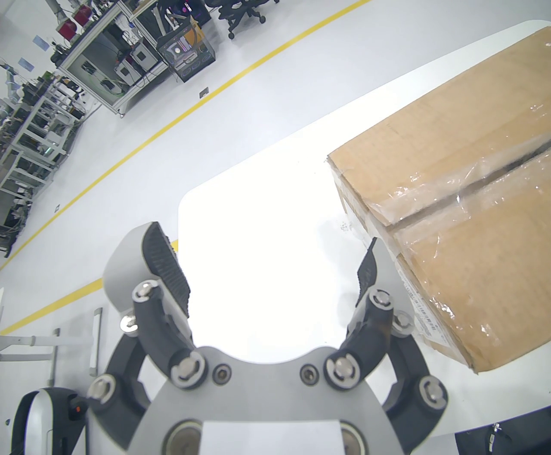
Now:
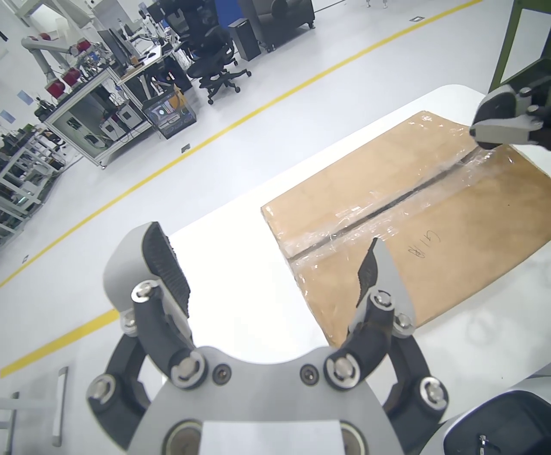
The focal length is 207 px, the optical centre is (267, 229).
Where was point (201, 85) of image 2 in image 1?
[221, 16]
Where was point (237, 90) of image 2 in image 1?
[262, 21]
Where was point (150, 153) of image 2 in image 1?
[167, 99]
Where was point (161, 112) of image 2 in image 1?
[177, 50]
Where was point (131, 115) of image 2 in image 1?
[145, 56]
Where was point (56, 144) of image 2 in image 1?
[75, 91]
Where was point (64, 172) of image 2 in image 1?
[85, 122]
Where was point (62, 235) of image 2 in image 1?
[88, 185]
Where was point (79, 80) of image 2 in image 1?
[91, 18]
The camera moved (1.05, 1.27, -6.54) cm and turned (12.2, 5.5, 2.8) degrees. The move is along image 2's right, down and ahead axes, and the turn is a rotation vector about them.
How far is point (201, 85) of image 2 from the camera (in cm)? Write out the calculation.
In image 1: (221, 16)
Lens distortion: too large to triangulate
Estimated depth: about 259.8 cm
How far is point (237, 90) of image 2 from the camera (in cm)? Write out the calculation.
In image 1: (262, 21)
Lens distortion: too large to triangulate
Estimated depth: about 251.7 cm
